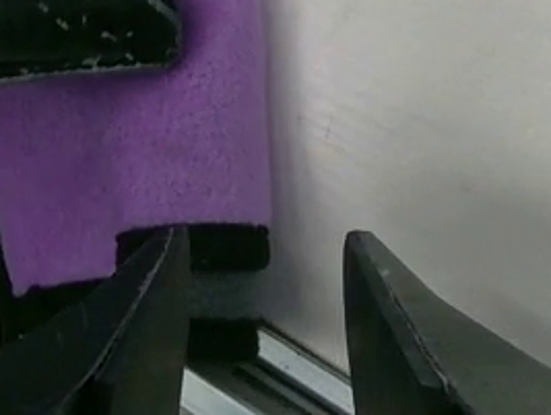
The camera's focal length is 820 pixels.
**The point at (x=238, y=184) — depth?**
The point at (x=238, y=184) has a depth from the camera of 19.2 centimetres.

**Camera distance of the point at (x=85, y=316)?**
The distance between the camera and the point at (x=85, y=316) comes out to 10.2 centimetres.

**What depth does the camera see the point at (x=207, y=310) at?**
The distance between the lens and the point at (x=207, y=310) is 19.5 centimetres.

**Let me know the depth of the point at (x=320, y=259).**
The point at (x=320, y=259) appears at a camera distance of 21.3 centimetres.

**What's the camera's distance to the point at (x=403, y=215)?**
The distance between the lens and the point at (x=403, y=215) is 20.3 centimetres.

